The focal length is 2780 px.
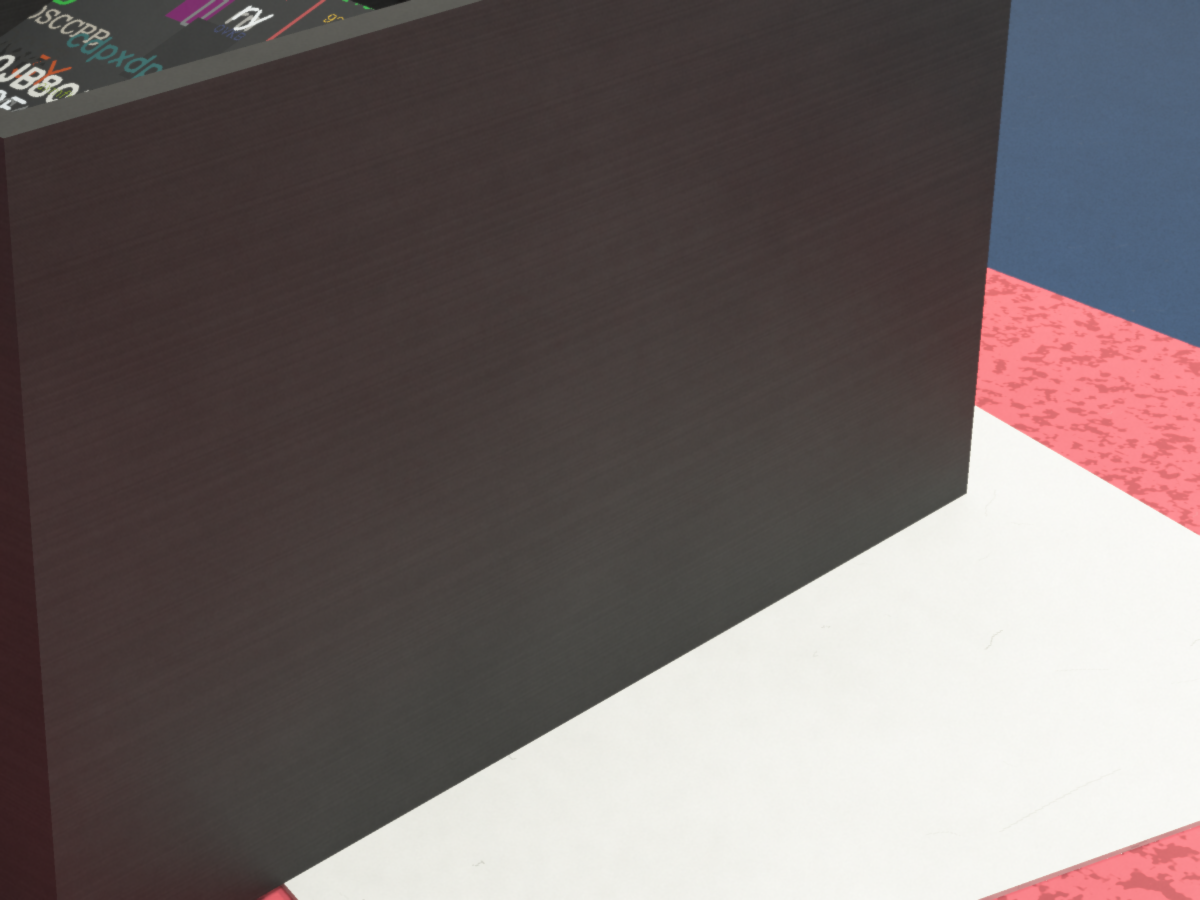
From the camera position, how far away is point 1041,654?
0.65 metres

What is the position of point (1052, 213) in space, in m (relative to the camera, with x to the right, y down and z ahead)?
(0.530, -0.277, 3.249)

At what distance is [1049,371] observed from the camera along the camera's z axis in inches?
31.56

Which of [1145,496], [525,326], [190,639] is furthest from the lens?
[1145,496]

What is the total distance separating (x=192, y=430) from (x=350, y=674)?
0.251 feet

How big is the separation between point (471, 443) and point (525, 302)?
0.100ft

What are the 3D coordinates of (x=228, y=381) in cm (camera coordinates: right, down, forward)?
(-6.7, -1.2, 50.0)

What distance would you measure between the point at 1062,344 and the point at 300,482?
35.6 cm

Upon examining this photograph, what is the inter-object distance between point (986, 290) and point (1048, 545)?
0.17 m

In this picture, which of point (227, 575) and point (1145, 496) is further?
point (1145, 496)

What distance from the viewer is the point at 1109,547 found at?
0.70 metres

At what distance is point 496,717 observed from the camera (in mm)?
594

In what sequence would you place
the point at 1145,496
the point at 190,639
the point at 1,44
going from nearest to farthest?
the point at 190,639
the point at 1,44
the point at 1145,496

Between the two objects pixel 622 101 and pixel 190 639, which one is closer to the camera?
pixel 190 639

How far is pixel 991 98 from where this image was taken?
0.68m

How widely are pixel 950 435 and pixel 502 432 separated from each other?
0.590 ft

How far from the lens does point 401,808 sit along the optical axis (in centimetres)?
57.8

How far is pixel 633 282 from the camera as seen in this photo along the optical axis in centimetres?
58.5

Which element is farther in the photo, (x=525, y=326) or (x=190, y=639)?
(x=525, y=326)

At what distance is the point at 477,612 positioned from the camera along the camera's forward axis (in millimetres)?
578

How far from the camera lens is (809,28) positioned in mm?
607

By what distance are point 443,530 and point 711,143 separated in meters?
0.10

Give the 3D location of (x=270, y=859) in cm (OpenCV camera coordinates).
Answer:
(-6.5, 8.1, 55.0)
